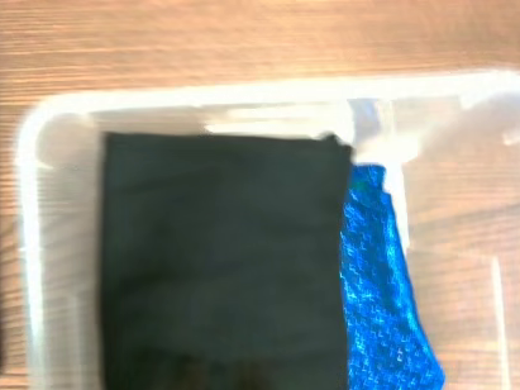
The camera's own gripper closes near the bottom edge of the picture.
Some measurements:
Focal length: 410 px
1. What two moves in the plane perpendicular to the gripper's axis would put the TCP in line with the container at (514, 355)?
right 10.1 in / down 7.0 in
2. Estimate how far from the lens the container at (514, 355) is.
approx. 13.7 in
